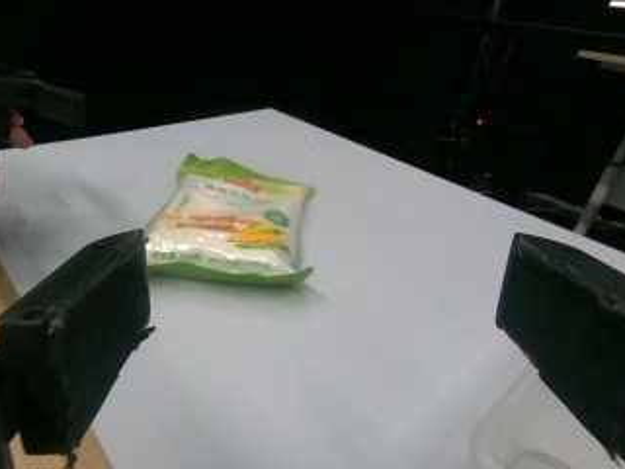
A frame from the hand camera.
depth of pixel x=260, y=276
32.2 centimetres
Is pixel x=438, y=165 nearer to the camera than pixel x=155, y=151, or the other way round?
pixel x=155, y=151
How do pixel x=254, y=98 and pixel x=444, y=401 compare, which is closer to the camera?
pixel x=444, y=401
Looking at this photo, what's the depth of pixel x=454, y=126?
199.7 centimetres
